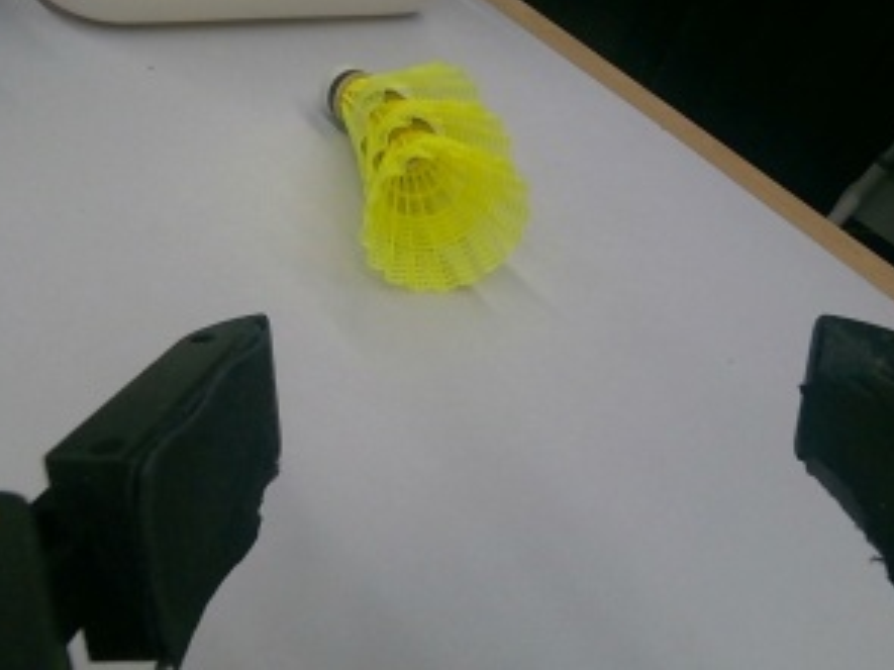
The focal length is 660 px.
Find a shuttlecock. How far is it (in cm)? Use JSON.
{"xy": [447, 192], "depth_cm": 26.3}
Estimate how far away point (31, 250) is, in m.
0.211
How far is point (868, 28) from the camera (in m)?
1.415
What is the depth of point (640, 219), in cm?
35.9
